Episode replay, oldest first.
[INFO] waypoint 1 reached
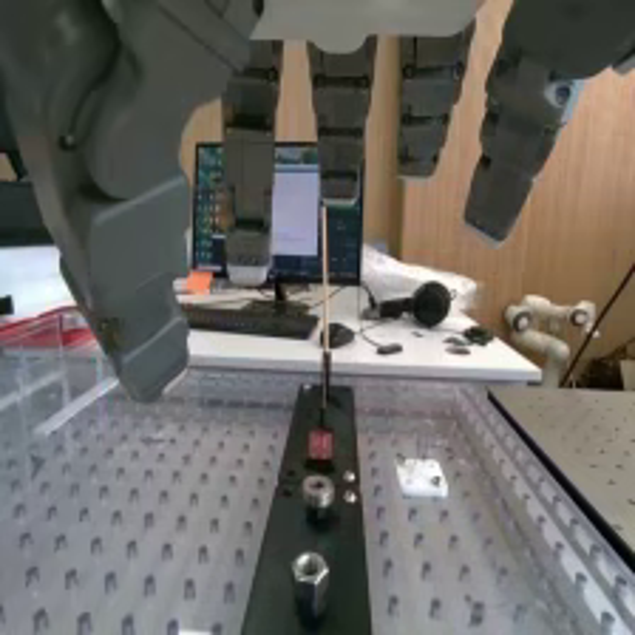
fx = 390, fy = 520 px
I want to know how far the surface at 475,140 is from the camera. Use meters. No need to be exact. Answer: Close to 2.6 metres.
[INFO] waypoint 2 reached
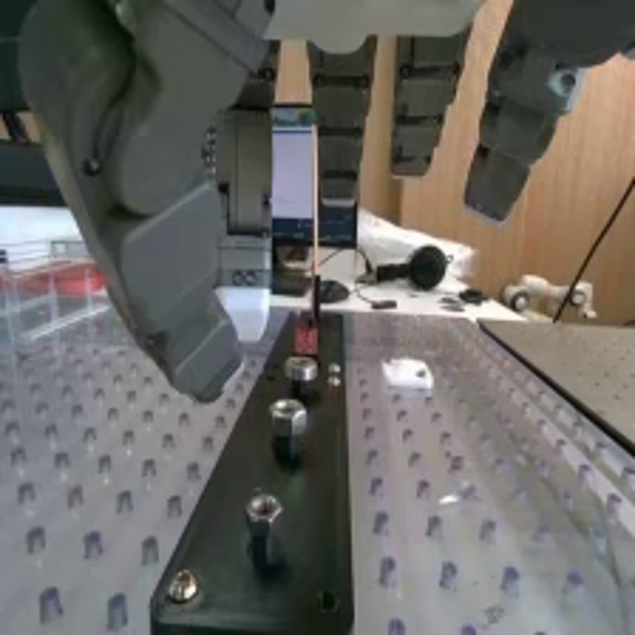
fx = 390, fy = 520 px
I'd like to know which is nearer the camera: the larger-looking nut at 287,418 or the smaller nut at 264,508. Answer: The smaller nut, I think.
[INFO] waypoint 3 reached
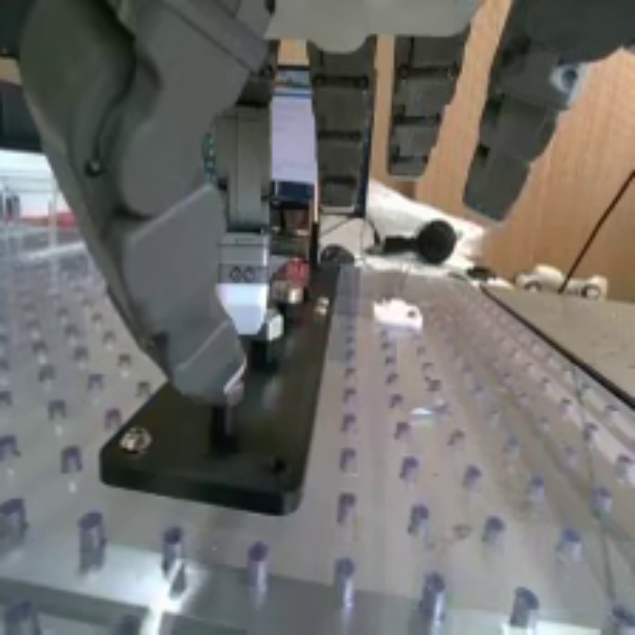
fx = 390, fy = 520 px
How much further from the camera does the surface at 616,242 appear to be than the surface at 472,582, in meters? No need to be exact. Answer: 2.6 metres farther.
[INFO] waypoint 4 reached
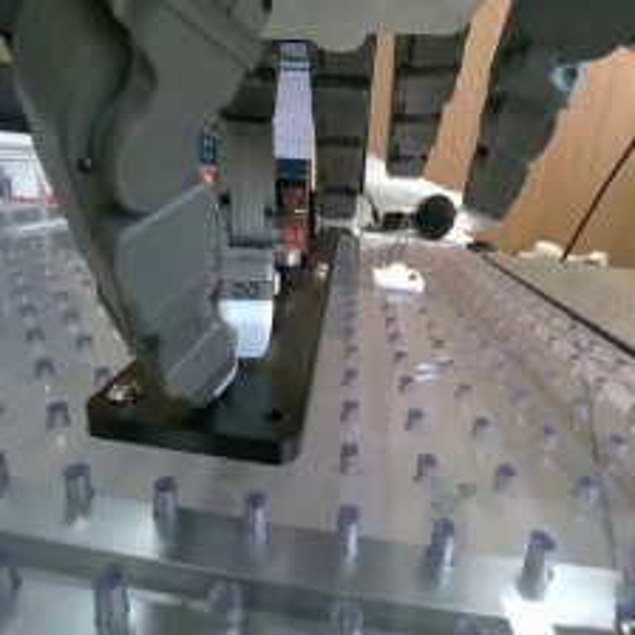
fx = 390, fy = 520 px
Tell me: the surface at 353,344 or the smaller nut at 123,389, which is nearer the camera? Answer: Going with the smaller nut at 123,389.
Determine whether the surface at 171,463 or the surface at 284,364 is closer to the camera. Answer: The surface at 171,463 is closest.
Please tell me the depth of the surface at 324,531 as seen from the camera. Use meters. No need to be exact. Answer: It's roughly 0.1 metres from the lens.
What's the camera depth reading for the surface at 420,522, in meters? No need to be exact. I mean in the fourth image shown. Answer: Depth: 0.1 metres.
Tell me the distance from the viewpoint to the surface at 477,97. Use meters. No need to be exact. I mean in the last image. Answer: I'd say 2.5 metres.
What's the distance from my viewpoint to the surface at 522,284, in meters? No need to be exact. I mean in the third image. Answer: The surface at 522,284 sits about 2.5 metres away.
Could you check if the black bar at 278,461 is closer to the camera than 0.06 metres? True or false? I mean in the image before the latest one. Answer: False.
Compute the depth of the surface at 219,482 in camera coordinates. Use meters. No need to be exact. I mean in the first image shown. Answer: The surface at 219,482 sits about 0.3 metres away.
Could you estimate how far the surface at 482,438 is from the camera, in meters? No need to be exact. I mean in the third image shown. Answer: About 0.2 metres.
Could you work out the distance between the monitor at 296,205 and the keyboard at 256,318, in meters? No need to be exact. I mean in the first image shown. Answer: Close to 0.3 metres.
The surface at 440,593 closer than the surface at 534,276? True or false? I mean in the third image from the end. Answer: True.
